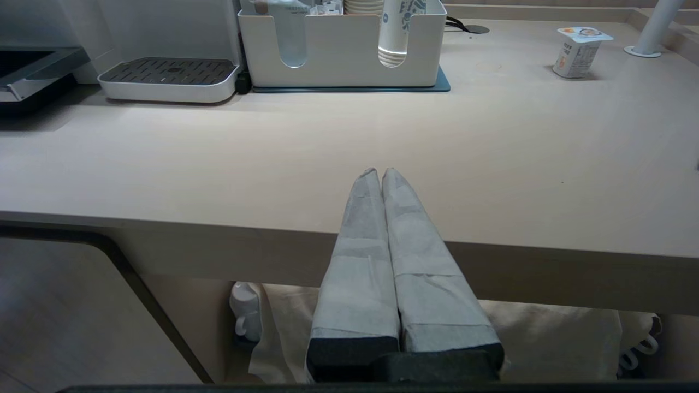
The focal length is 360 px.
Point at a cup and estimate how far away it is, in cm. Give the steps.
Pixel: (580, 52)
Opposite edges: (579, 78), (586, 27)
Size in pixels = √((586 − 579)² + (78 − 27)²) = 51 px
True size ≈ 7.7 cm
Depth = focal length × true size ÷ size in pixels = 360 × 7.7 ÷ 51 = 54.4 cm
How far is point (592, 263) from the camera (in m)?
0.323
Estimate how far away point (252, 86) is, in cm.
54.7
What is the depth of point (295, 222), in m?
0.334
